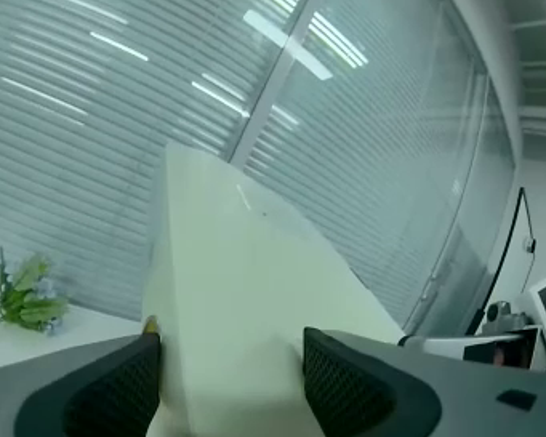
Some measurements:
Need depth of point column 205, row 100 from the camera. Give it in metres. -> 0.43 metres
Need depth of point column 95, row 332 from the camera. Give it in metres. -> 0.33 metres
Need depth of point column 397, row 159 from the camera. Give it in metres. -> 0.76 metres
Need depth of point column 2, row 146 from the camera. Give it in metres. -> 0.25 metres
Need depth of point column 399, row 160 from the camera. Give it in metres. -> 0.76 metres
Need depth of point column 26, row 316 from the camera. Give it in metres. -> 0.23 metres
